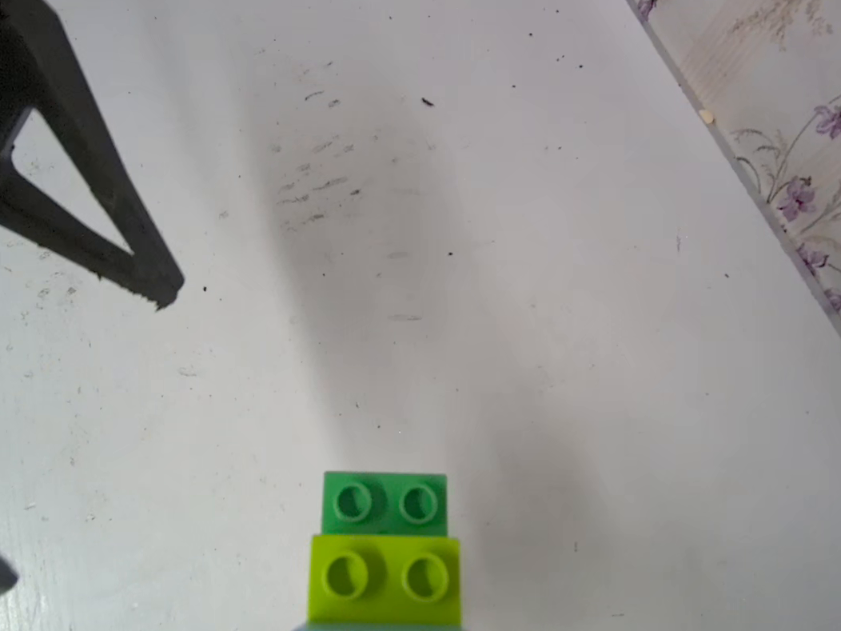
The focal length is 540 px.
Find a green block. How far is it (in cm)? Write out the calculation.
Position in the image: (376, 577)
Endpoints: (310, 578), (458, 582)
Size in pixels = sqrt((458 - 310)**2 + (582 - 578)**2) = 148 px
True size ~ 2.4 cm
Distance = focal length * true size / size in pixels = 540 * 2.4 / 148 = 8.8 cm
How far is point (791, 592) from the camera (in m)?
0.24
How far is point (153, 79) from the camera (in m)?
0.31
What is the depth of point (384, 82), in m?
0.31
